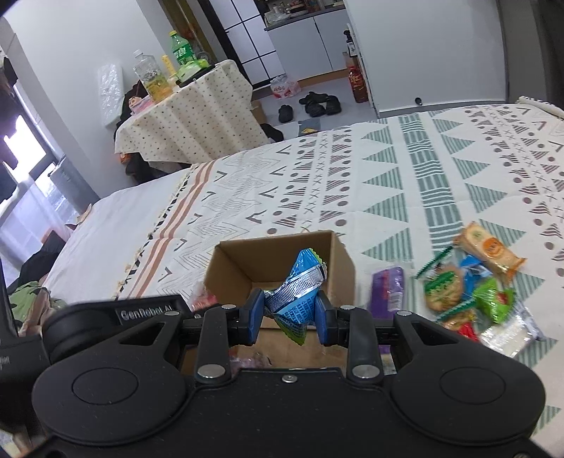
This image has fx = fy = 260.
[INFO] camera proximity point (345,174) vs the purple packet near (388,287): the purple packet near (388,287)
[INFO] lens-to-point (241,210) distance: 21.3 inches
[INFO] the bed cover near (388,183) vs point (280,317) closest: point (280,317)
[INFO] the purple packet near (388,287) / the bed cover near (388,183) distance: 8.9 inches
